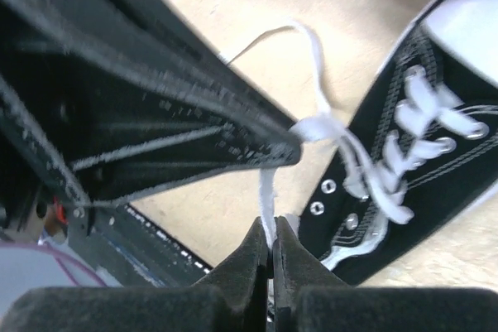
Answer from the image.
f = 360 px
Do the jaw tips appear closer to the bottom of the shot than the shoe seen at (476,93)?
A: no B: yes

B

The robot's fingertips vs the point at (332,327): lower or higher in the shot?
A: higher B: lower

A

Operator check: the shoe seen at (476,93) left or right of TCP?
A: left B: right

B

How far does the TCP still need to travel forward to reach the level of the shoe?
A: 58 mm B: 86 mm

A

